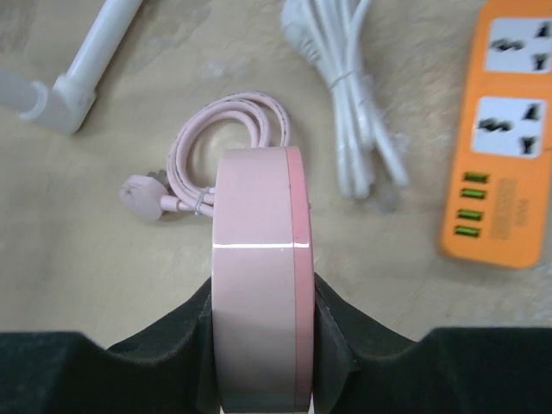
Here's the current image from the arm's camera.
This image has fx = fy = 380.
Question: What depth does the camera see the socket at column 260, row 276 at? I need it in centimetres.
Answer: 9.9cm

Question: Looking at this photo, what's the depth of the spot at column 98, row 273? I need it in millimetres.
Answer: 318mm

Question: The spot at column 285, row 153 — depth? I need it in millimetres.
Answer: 122mm

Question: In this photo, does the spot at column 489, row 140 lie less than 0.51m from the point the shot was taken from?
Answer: yes

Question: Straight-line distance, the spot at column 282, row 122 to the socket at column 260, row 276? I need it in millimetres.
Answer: 194mm

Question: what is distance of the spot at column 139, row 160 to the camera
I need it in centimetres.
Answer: 32.3cm

